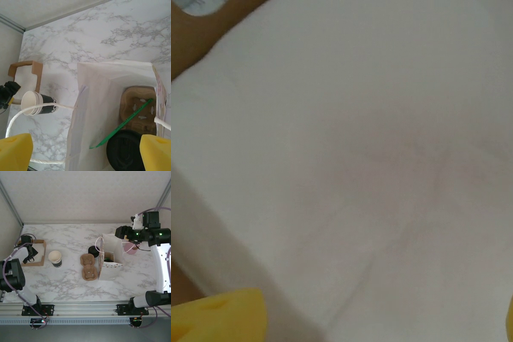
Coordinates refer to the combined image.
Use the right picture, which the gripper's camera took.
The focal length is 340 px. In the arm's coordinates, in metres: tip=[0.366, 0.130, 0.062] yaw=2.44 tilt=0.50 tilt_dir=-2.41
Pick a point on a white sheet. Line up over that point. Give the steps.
White sheet: at (437, 170)
Going straight down, the gripper lands at: (381, 280)
Error right in the image ≈ 0.020 m
Error up in the image ≈ 0.042 m
Image right, in the arm's axes = (cos(yaw), sin(yaw)) = (cos(2.44), sin(2.44)) = (-0.764, 0.645)
Image up, in the arm's axes = (-sin(yaw), cos(yaw)) = (-0.645, -0.764)
Move = error right × image right + error up × image up = 0.020 × (-0.764, 0.645) + 0.042 × (-0.645, -0.764) = (-0.042, -0.019) m
New position = tip + move = (0.366, 0.130) + (-0.042, -0.019) = (0.324, 0.111) m
Distance to move = √((-0.042)² + (-0.019)²) = 0.046 m
Lined up before moving (within 0.02 m)? 0.046 ≥ 0.02, so no
